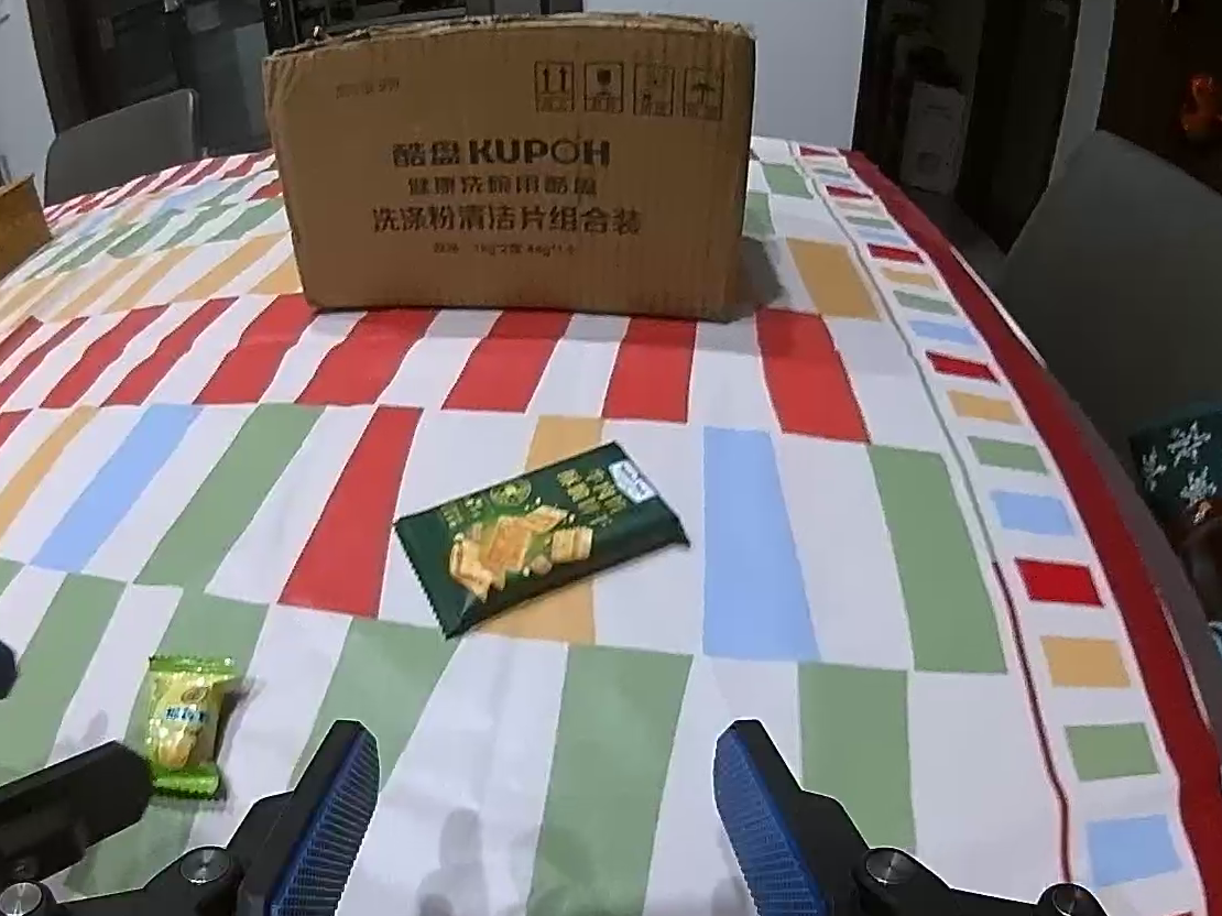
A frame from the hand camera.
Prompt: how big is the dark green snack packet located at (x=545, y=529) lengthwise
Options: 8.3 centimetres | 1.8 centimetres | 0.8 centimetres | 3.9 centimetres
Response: 8.3 centimetres

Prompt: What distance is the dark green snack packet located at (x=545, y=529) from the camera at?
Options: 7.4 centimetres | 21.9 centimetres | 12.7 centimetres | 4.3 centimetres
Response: 21.9 centimetres

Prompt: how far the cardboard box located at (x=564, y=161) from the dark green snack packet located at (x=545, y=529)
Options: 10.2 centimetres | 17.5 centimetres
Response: 17.5 centimetres

